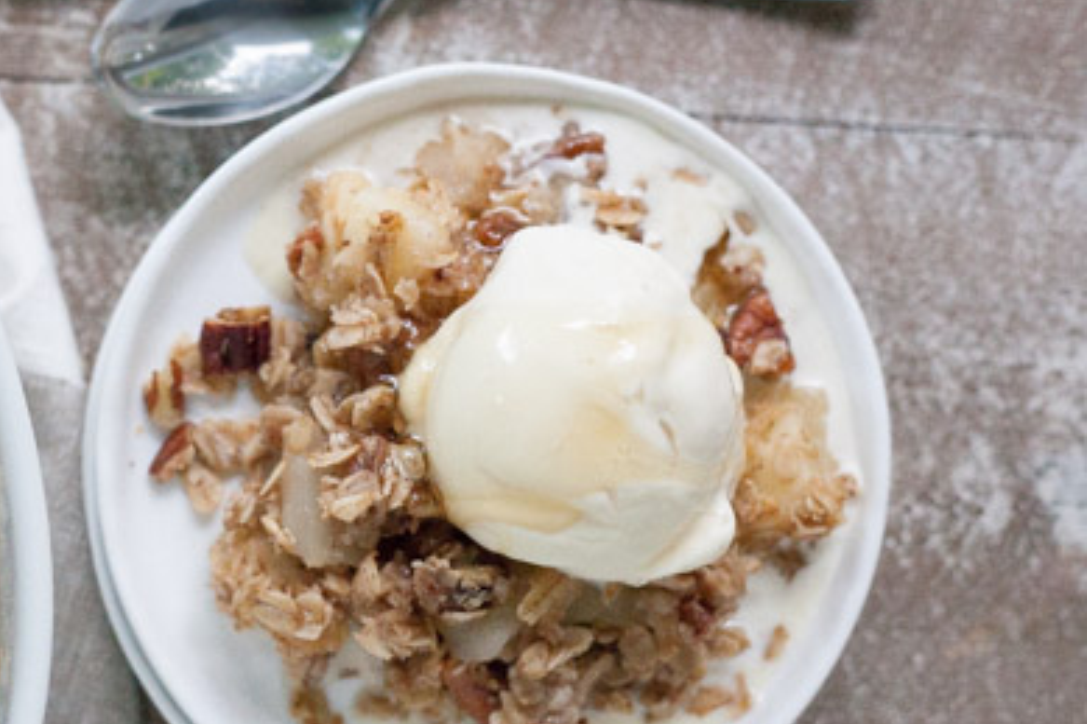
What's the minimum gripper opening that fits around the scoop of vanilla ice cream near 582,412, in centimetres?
around 6.5cm
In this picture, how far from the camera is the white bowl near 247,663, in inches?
around 20.9in
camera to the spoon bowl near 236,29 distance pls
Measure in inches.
around 21.3in
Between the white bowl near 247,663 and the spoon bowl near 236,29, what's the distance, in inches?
around 5.1in
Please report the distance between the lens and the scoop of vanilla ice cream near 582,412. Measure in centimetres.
around 47.7cm
